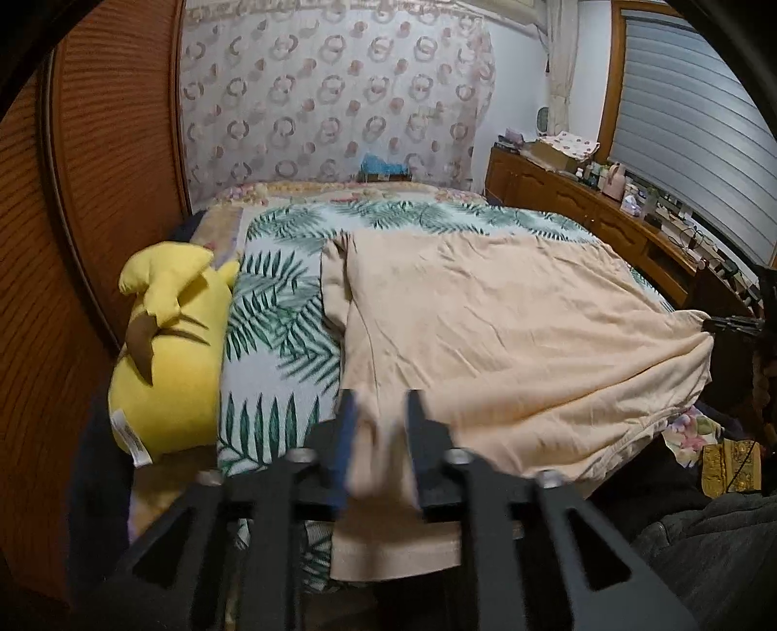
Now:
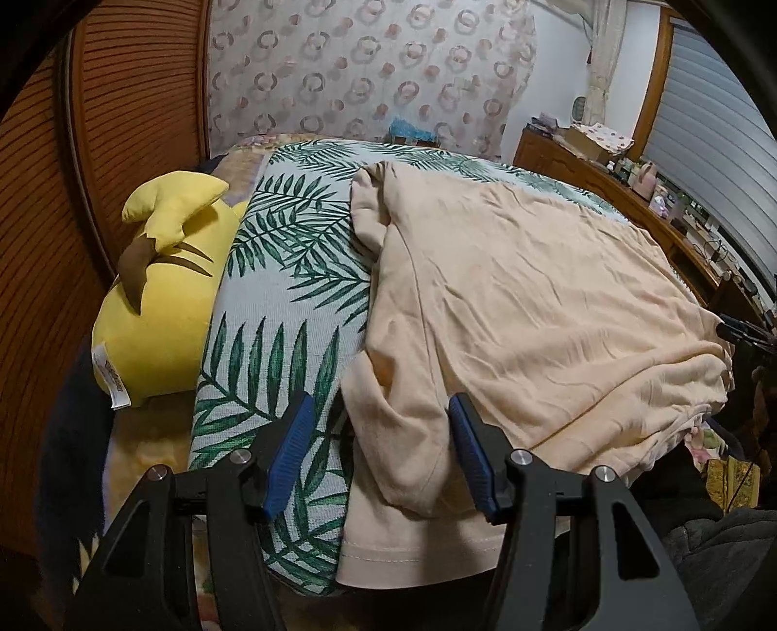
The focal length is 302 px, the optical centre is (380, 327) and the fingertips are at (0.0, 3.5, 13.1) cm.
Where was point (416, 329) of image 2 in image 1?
[373, 394]
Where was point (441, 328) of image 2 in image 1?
[393, 391]
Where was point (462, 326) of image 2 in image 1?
[410, 387]
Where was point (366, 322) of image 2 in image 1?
[338, 391]
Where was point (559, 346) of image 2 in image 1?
[496, 393]
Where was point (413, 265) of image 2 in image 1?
[370, 340]
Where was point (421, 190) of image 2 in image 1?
[378, 259]
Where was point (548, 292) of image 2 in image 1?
[491, 340]
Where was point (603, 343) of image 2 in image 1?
[546, 378]
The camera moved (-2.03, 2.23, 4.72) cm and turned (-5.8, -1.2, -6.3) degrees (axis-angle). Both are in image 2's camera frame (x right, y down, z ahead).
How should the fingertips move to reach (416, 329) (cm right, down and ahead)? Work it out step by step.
Same point in image 1: (373, 394)
Lens distortion: small
Without the rotation = (373, 394) rotated by (5.8, 1.2, 6.3) degrees = (374, 362)
Parallax in x = 374 - 416 = -42 px
Pixels from centre = 374 - 380 = -6 px
Depth = (focal length * move right - pixels from centre * move ahead) / parallax = (302 * (-2.03) - (-6) * 4.72) / (-42) = (-613.06 - (-28.32)) / (-42) = -584.74 / (-42) = 13.9 cm
Right of the camera = (x - centre x) * depth / focal length = (416 - 380) * 13.9 / 302 = 1.7 cm
Down from the camera = (y - centre y) * depth / focal length = (329 - 327) * 13.9 / 302 = 0.1 cm
Offset = (right, down, depth) - fingertips = (1.7, 0.1, 13.9) - (0.0, 3.5, 13.1) = (1.7, -3.4, 0.8) cm
Between the fingers? no
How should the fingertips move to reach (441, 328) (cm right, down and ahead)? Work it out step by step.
Same point in image 1: (393, 391)
Lens distortion: small
Without the rotation = (393, 391) rotated by (5.8, 1.2, 6.3) degrees = (394, 361)
Parallax in x = 394 - 441 = -47 px
Pixels from centre = 394 - 380 = 14 px
Depth = (focal length * move right - pixels from centre * move ahead) / parallax = (302 * (-2.03) - 14 * 4.72) / (-47) = (-613.06 - 66.08) / (-47) = -679.14 / (-47) = 14.4 cm
Right of the camera = (x - centre x) * depth / focal length = (441 - 380) * 14.4 / 302 = 2.9 cm
Down from the camera = (y - centre y) * depth / focal length = (328 - 327) * 14.4 / 302 = 0.0 cm
Offset = (right, down, depth) - fingertips = (2.9, 0.0, 14.4) - (0.0, 3.5, 13.1) = (2.9, -3.5, 1.3) cm
Between the fingers? no
